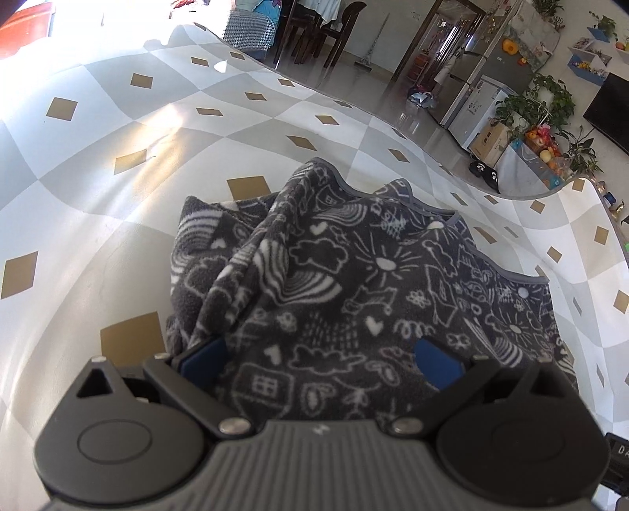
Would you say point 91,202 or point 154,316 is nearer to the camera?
point 154,316

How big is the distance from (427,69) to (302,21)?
2538 mm

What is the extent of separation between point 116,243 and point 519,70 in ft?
10.598

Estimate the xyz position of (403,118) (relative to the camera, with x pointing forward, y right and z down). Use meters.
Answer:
(2.263, 0.726, -1.355)

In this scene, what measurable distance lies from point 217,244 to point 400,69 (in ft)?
15.161

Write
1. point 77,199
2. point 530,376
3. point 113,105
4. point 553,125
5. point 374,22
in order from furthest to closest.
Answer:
point 374,22 → point 553,125 → point 113,105 → point 77,199 → point 530,376

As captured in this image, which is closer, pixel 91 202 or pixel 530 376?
pixel 530 376

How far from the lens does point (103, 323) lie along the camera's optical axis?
0.481 feet

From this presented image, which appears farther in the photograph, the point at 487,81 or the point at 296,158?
the point at 487,81

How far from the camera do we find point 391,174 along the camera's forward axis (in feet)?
1.574

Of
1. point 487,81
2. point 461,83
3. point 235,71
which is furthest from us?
point 461,83

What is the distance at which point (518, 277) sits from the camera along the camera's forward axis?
30.5cm

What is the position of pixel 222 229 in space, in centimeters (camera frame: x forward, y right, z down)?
(17.8, -6.2, -2.7)

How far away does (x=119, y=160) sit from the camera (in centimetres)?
27.0

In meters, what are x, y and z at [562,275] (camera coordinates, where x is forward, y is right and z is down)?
(0.554, 0.611, 0.010)

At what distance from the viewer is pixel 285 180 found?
1.000ft

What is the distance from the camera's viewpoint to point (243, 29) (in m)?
1.119

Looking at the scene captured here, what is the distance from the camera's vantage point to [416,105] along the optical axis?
292.7 cm

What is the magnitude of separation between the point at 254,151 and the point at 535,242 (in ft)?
2.389

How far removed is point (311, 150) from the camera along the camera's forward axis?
40.5 cm

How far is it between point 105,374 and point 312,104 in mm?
679

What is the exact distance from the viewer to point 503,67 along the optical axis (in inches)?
72.58

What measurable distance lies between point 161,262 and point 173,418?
160 mm
